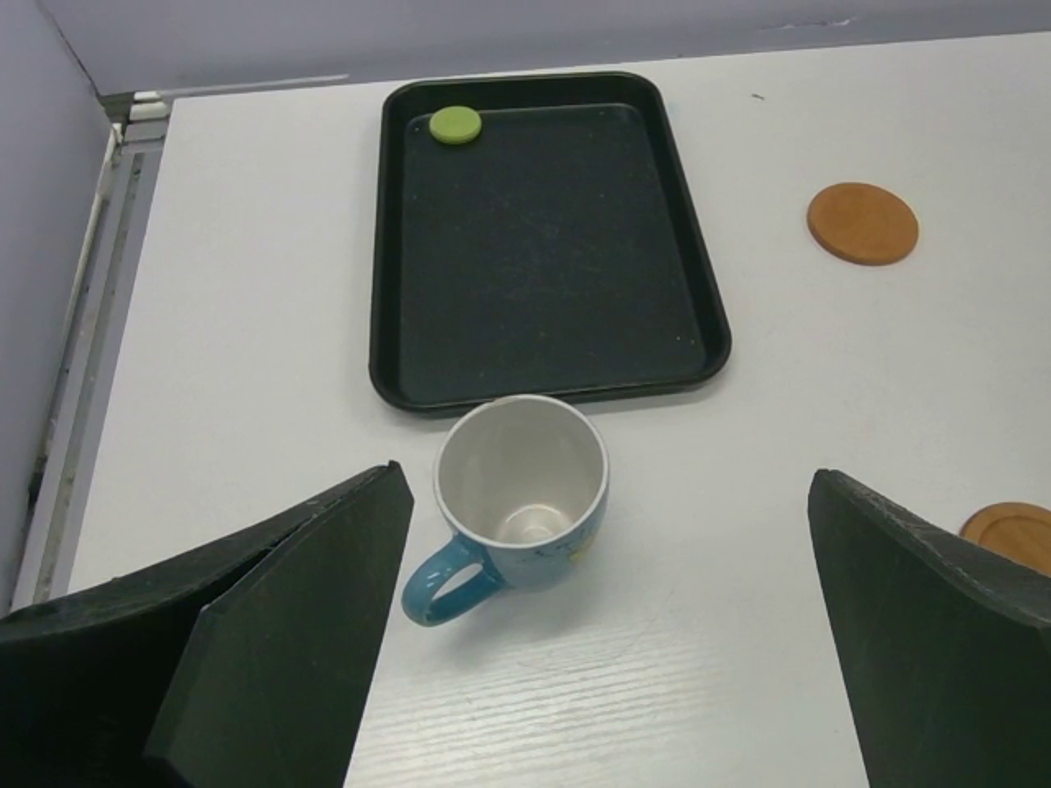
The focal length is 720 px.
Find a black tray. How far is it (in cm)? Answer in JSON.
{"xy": [544, 283], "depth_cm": 53.2}
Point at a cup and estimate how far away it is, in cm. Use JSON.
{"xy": [519, 475], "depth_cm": 40.1}
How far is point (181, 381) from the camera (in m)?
0.476
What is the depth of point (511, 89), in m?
0.631
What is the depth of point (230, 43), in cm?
62.5
